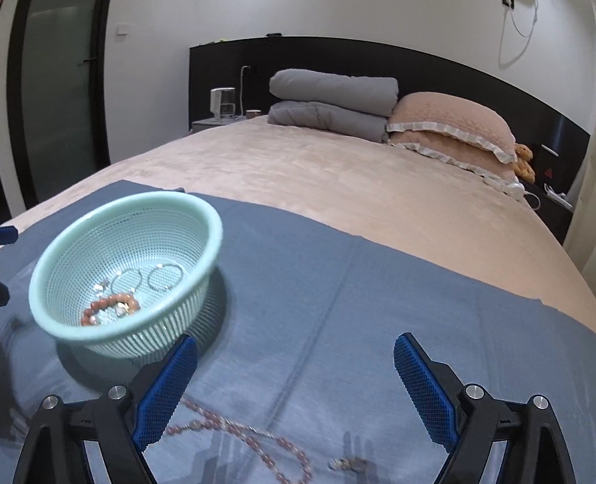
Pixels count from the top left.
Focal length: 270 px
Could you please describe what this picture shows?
The picture shows a bedroom with a large bed partly covered by a grey-blue sheet, on which a light green basket holding jewellery and a beaded strand are lying, with black and blue gripper fingers in the foreground.
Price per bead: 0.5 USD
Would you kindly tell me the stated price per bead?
The stated price is 0.5 USD per bead.
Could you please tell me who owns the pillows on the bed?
I'm sorry, but I can't tell from the photo who owns the pillows.
What's the distance to point (x=228, y=57) from the camera position?
61.9 inches
